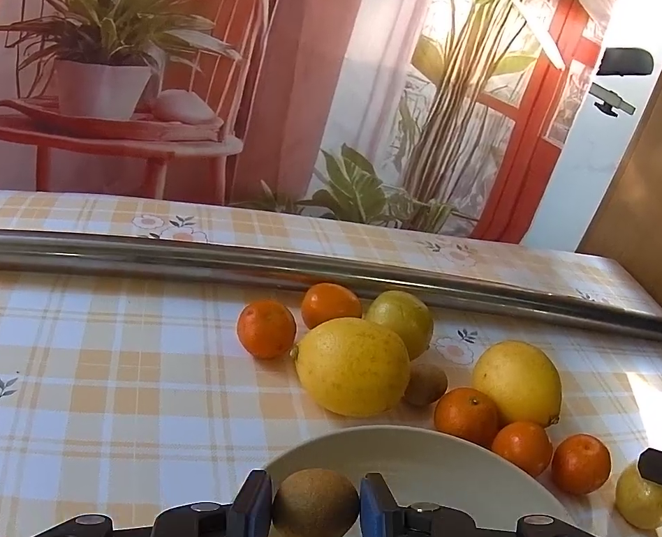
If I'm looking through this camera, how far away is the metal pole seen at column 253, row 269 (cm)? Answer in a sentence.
From the viewpoint of this photo, the metal pole seen at column 253, row 269 is 36.0 cm away.

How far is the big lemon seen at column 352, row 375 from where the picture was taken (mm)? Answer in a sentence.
From the lens, the big lemon seen at column 352, row 375 is about 265 mm away.

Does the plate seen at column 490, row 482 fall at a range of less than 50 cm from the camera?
yep

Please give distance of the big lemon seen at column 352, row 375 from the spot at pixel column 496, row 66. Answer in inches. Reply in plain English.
Straight-line distance, the big lemon seen at column 352, row 375 to the spot at pixel column 496, row 66: 24.7 in.

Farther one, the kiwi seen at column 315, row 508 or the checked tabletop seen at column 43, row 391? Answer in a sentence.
Between the kiwi seen at column 315, row 508 and the checked tabletop seen at column 43, row 391, the object deeper in the scene is the checked tabletop.

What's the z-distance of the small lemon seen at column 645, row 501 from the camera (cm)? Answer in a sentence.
The camera is separated from the small lemon seen at column 645, row 501 by 25.5 cm.

